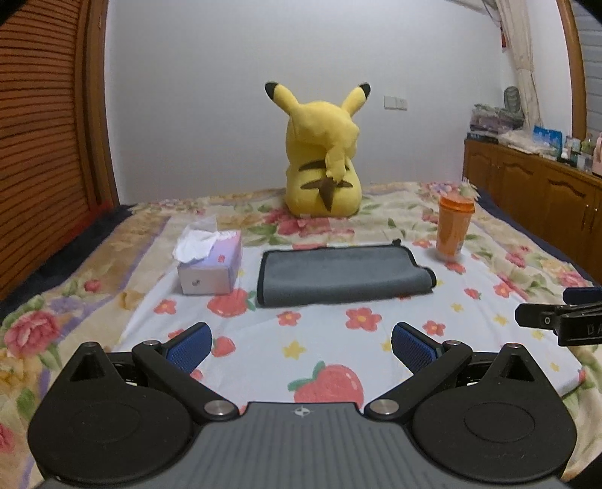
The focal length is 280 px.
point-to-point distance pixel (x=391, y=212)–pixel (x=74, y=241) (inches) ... 37.3
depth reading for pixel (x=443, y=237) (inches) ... 20.8
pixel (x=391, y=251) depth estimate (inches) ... 22.1
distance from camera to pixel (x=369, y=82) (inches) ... 58.8
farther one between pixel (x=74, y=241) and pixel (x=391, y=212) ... pixel (x=391, y=212)
